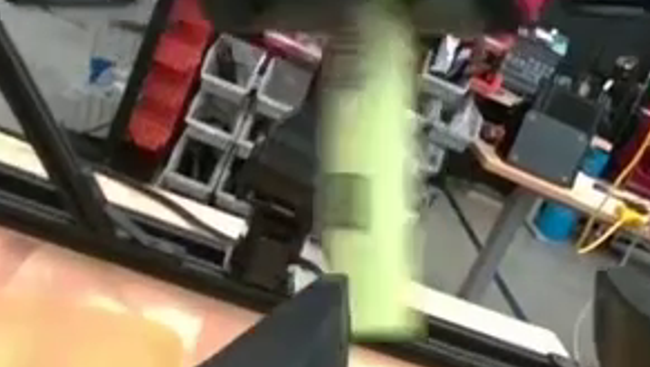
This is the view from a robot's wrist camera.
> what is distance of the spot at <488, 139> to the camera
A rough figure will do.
around 232 cm
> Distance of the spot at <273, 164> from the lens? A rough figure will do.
around 60 cm
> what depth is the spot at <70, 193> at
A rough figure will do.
around 59 cm
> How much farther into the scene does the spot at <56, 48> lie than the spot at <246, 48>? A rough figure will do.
around 103 cm
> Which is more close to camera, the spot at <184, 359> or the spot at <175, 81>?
the spot at <184, 359>
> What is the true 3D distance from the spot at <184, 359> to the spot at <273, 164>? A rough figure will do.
around 17 cm
